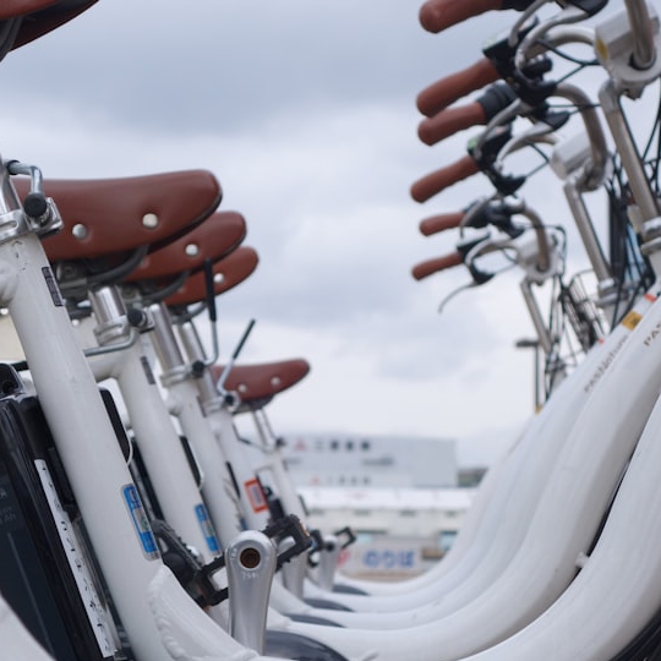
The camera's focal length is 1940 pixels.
width of the brown handlebar grip at pixel x=455, y=87, in m?
0.03 m.
The white bicycle frame at pixel x=645, y=484 to the brown handlebar grip at pixel x=455, y=87, how far?
1. 0.86 m
2. 0.52 m
3. 1.42 m
4. 0.32 m
1
